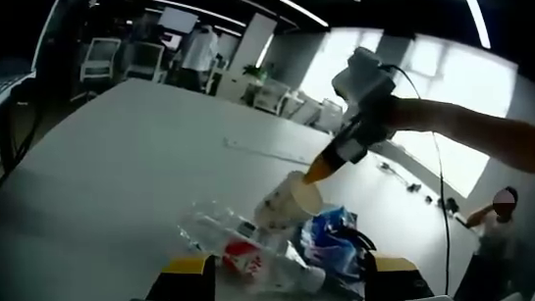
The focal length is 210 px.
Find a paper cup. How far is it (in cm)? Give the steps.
Location: (295, 201)
Endpoints: (271, 191), (303, 222)
Size in the image = √((303 − 271)² + (222 − 191)²) = 45 px
Physical size ≈ 5.7 cm
Depth = focal length × physical size ÷ size in the image = 210 × 5.7 ÷ 45 = 26.6 cm
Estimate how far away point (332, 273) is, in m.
0.25
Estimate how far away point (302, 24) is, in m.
4.44
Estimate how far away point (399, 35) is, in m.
2.39
